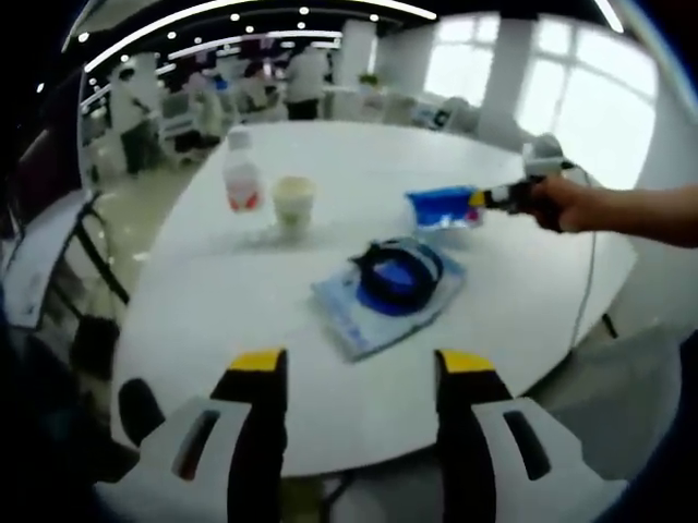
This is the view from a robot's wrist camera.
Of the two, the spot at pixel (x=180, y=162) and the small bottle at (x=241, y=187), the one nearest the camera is the small bottle at (x=241, y=187).
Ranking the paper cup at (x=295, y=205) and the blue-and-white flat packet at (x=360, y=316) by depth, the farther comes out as the paper cup.
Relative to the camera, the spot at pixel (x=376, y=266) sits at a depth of 0.314 metres.
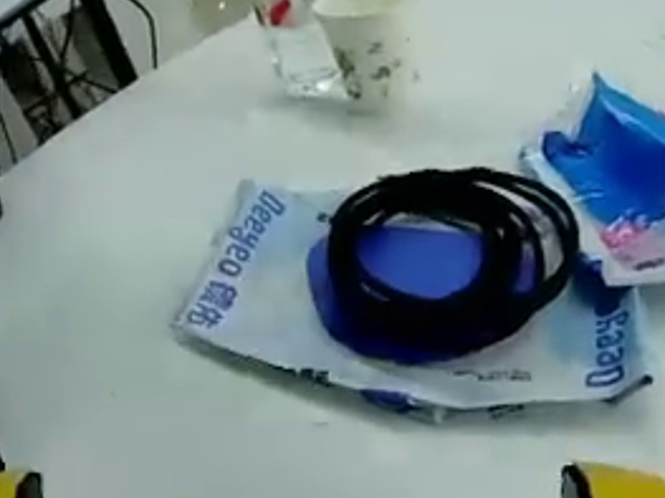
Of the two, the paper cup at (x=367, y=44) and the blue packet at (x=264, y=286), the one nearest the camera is the blue packet.
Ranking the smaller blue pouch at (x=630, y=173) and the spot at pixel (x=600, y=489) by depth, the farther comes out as the smaller blue pouch at (x=630, y=173).
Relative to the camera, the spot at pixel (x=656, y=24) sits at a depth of 0.403 metres.
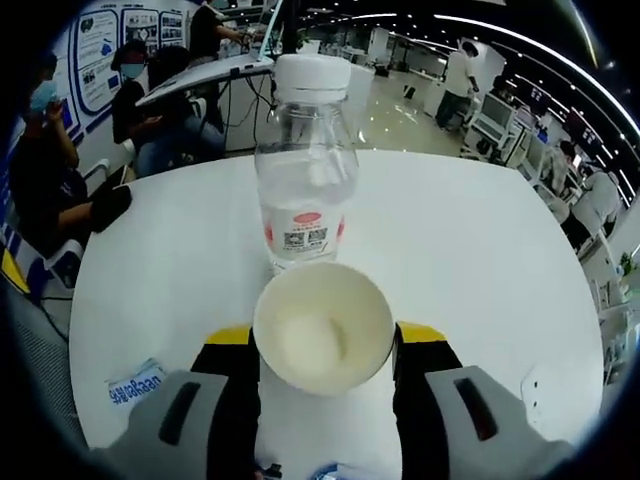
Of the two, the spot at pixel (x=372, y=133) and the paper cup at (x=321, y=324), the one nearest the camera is the paper cup at (x=321, y=324).
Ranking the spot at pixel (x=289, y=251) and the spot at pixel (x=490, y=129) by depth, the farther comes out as the spot at pixel (x=490, y=129).
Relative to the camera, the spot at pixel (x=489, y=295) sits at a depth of 0.196 metres.
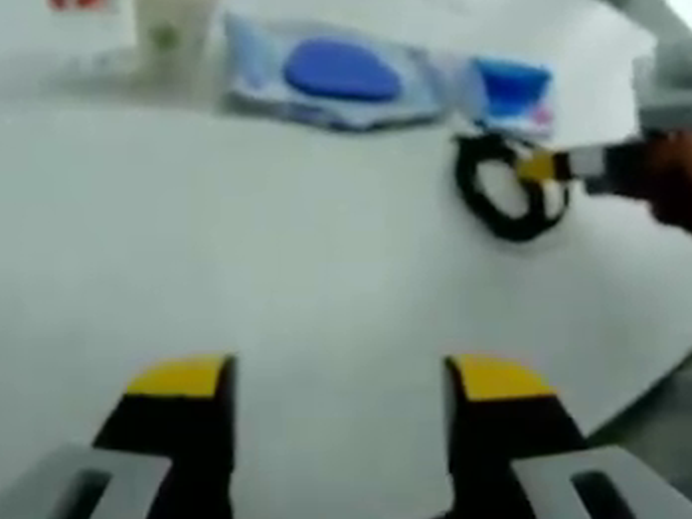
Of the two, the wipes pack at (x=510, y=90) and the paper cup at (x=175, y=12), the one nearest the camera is the paper cup.
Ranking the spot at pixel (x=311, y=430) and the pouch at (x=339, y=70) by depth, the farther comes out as the pouch at (x=339, y=70).
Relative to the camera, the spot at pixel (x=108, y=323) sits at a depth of 0.186 metres.
